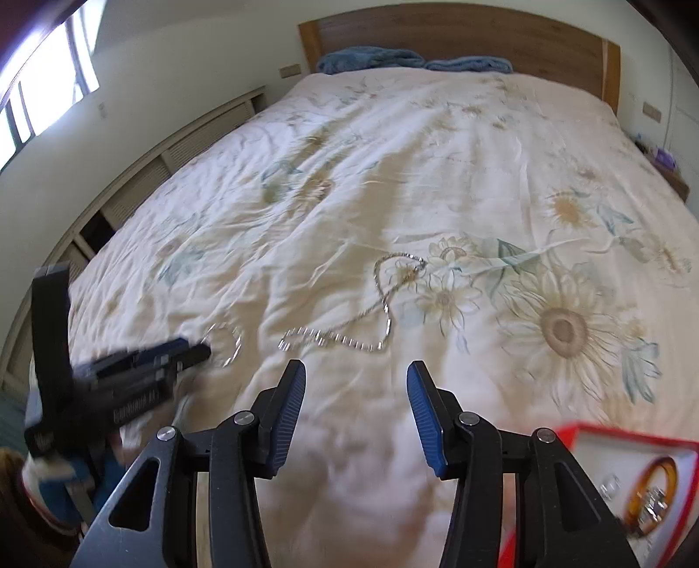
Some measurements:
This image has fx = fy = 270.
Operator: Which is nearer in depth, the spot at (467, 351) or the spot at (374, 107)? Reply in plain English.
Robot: The spot at (467, 351), I think.
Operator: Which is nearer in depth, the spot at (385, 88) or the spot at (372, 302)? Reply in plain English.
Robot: The spot at (372, 302), I think.
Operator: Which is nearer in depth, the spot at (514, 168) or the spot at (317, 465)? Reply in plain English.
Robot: The spot at (317, 465), I think.
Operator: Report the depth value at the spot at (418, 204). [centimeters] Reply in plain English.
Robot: I'd estimate 30.8 cm.
